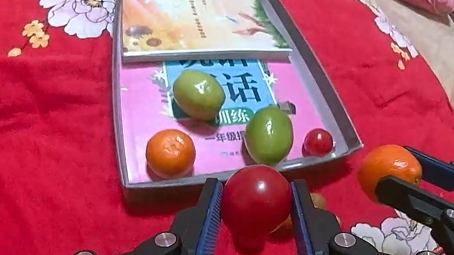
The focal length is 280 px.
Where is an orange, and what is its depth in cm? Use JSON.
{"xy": [170, 149], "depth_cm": 19.6}
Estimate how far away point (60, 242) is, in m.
0.148
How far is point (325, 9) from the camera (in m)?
0.455
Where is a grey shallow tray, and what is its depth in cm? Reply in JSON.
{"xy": [322, 94], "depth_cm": 31.9}
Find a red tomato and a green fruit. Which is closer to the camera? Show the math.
Red tomato: at (255, 196), depth ≈ 10.4 cm
Green fruit: at (267, 135), depth ≈ 23.2 cm
Compare the depths: 10.4 < 23.2
Answer: red tomato
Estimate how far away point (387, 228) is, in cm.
25.5
